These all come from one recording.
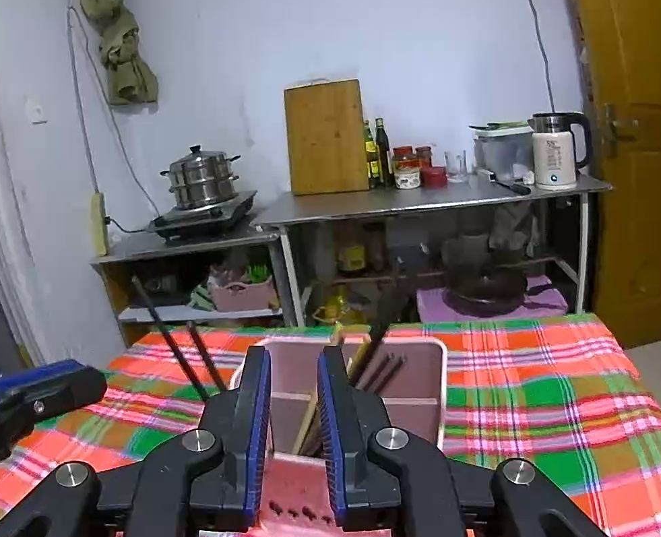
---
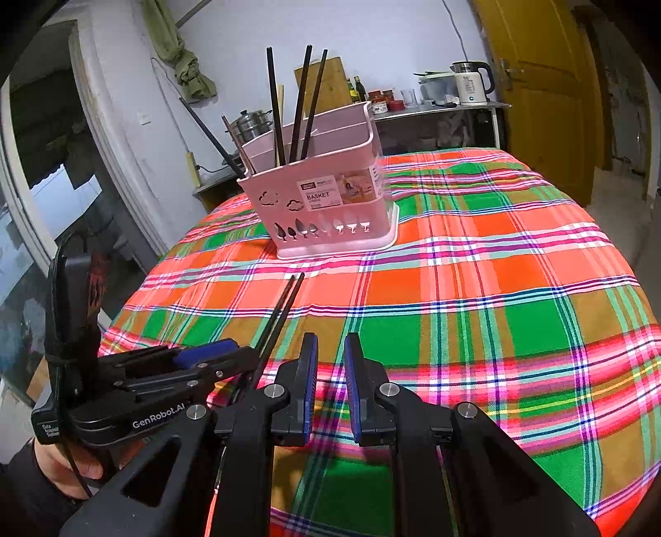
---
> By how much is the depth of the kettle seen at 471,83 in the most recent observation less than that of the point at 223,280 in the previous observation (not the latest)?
0.62 m
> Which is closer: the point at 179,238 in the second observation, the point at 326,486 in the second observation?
The point at 326,486 in the second observation
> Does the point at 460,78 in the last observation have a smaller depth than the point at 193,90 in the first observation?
Yes
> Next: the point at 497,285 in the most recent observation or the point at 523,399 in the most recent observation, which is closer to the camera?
The point at 523,399 in the most recent observation
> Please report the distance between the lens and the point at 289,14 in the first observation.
Roughly 1.46 m
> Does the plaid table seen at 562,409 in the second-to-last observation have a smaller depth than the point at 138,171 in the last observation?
Yes
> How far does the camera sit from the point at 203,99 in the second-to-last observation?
Roughly 1.62 m
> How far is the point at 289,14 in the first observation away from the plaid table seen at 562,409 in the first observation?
Roughly 1.67 m
